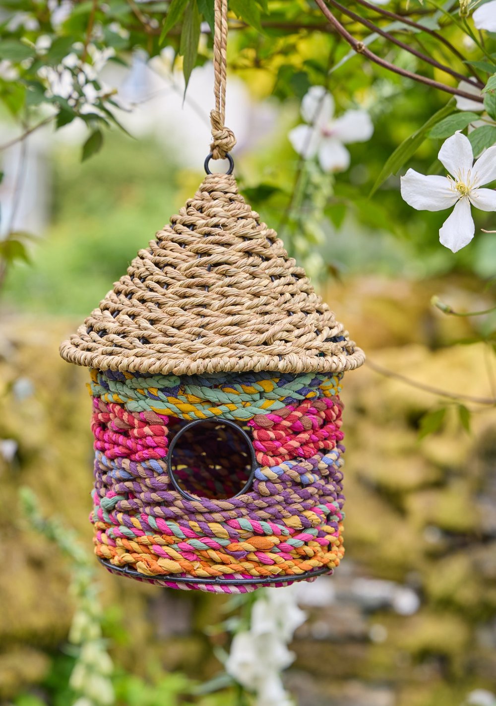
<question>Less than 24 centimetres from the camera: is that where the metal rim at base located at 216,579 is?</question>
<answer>no</answer>
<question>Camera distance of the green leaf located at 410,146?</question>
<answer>58.7 centimetres</answer>
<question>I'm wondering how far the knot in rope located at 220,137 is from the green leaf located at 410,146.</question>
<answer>10.6 centimetres</answer>
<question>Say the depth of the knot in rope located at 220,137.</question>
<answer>59.5 centimetres</answer>
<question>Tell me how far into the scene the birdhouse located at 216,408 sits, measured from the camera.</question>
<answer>57.1 centimetres</answer>
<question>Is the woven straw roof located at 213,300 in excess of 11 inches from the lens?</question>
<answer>yes</answer>
